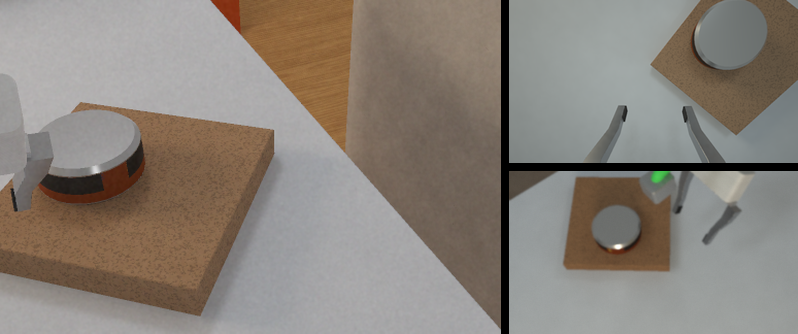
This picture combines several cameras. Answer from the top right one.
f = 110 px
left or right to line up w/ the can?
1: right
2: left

1: right

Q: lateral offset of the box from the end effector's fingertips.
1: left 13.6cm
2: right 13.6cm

2: right 13.6cm

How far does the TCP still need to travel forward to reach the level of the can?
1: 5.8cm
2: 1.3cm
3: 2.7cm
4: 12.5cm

1: 5.8cm

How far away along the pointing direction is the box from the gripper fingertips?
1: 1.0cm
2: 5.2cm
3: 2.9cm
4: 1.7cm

2: 5.2cm

